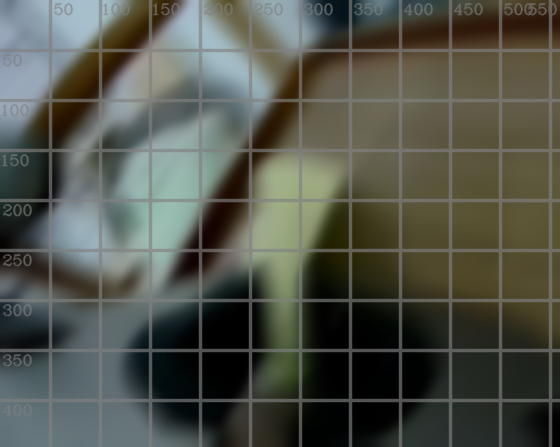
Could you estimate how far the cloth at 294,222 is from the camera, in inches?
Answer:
4.0 in.
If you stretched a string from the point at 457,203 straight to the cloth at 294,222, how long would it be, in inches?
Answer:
2.7 in.
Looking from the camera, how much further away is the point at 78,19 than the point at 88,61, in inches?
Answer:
25.0 in.
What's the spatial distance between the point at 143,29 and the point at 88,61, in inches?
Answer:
1.6 in.
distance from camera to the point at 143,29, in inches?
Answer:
4.1 in.
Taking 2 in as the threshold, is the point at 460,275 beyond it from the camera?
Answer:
Yes.
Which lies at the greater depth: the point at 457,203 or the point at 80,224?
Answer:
The point at 80,224.
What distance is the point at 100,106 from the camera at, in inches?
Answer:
43.0 in.
